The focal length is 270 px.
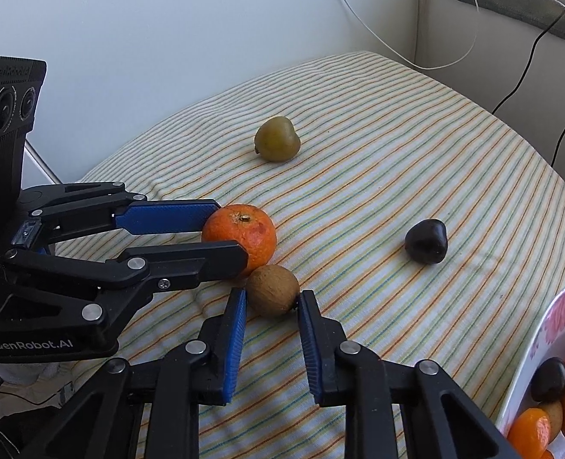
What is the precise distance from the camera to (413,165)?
17.6 centimetres

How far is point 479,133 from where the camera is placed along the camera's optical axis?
189 millimetres

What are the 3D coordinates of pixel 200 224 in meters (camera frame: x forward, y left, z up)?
(0.144, 0.046, 0.003)

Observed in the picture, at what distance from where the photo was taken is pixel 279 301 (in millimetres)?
113

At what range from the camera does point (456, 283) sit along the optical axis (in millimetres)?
124

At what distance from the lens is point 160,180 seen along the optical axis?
19.2 cm

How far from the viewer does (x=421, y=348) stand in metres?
0.108

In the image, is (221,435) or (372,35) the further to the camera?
(372,35)

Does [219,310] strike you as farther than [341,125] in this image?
No

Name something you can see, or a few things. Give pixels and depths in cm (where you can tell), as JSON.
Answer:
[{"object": "striped counter", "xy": [375, 165], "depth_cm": 17.9}, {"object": "small brown kiwi", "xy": [272, 290], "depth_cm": 11.4}, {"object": "bowl", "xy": [542, 346]}]

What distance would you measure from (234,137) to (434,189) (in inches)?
6.42

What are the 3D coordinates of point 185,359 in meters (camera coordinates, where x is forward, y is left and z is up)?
(0.068, 0.029, -0.039)

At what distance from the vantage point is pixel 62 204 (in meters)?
0.105

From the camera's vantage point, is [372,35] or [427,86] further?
[372,35]

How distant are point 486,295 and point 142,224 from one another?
0.652 feet

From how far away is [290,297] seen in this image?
0.116 meters

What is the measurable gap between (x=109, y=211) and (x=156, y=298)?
56mm

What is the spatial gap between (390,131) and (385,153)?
1.19 inches
